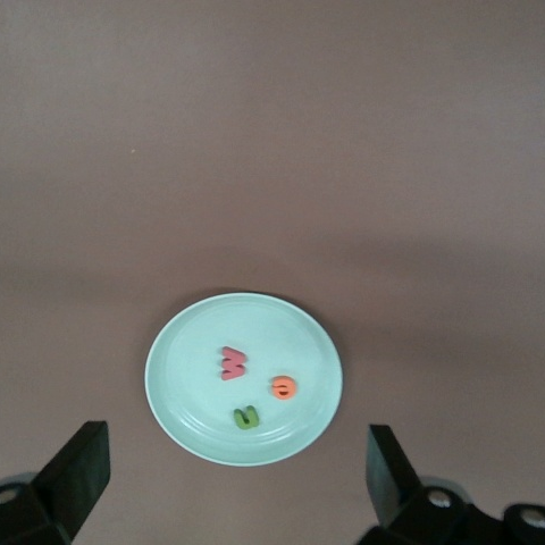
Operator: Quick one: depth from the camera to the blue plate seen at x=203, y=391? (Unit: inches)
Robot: 18.5 inches
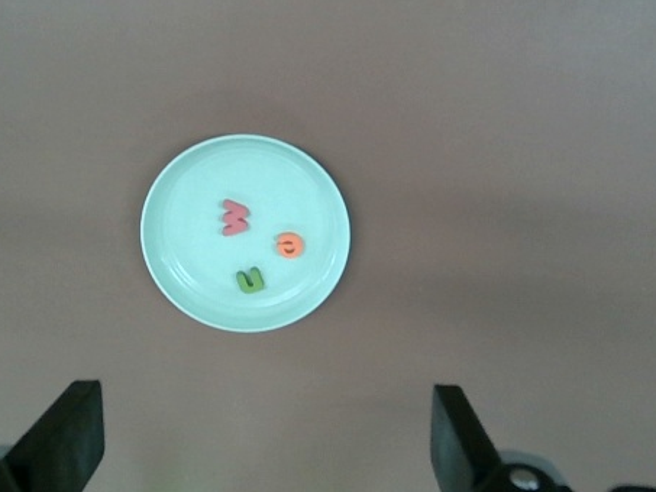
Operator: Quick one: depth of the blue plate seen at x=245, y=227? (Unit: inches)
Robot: 21.6 inches
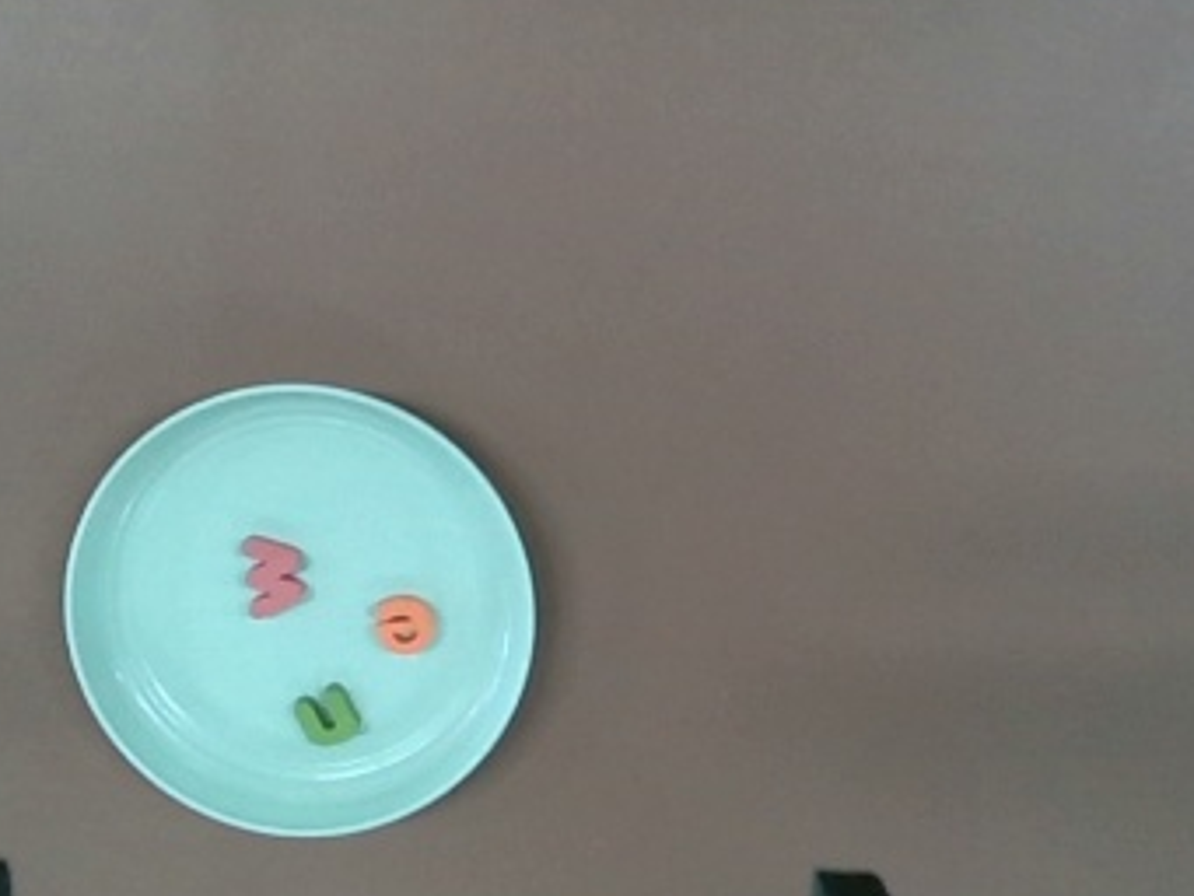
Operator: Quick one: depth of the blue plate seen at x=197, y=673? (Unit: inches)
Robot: 23.5 inches
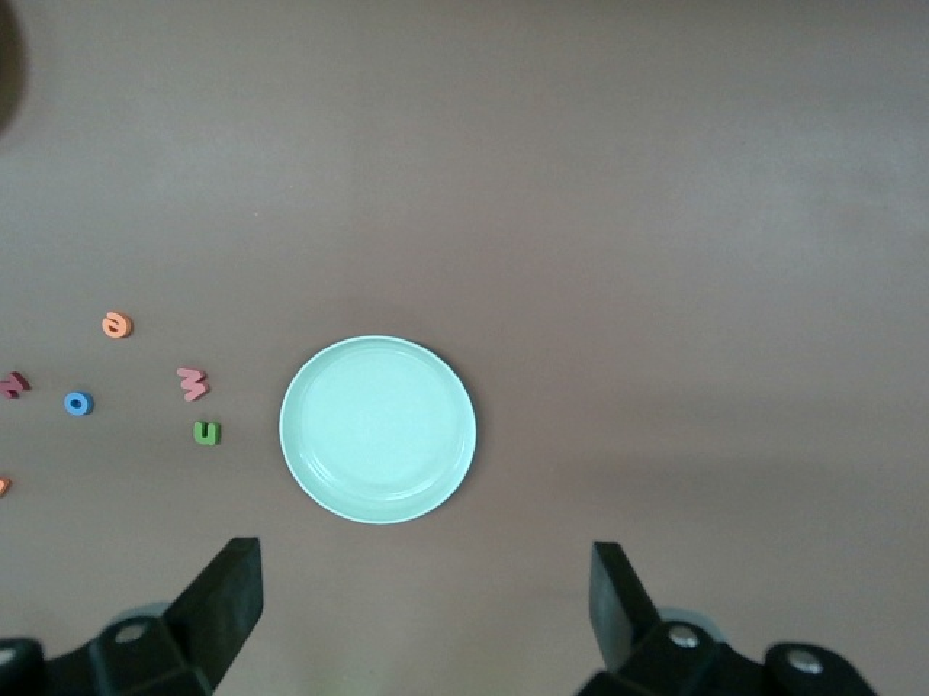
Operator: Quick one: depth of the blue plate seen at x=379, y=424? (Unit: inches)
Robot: 23.1 inches
